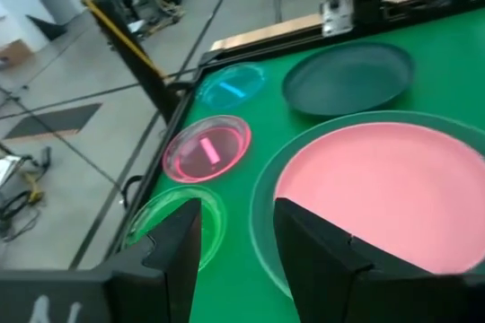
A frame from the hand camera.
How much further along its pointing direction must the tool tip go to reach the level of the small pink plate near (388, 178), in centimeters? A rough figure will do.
The small pink plate near (388, 178): 19 centimeters.
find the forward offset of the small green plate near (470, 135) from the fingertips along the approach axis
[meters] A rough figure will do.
Approx. 0.17 meters.
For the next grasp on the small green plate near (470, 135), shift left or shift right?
My answer: right.
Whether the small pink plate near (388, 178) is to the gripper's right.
yes
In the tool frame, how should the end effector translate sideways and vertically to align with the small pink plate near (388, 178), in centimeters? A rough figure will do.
It's 17 centimeters right and 6 centimeters down in the gripper's frame.
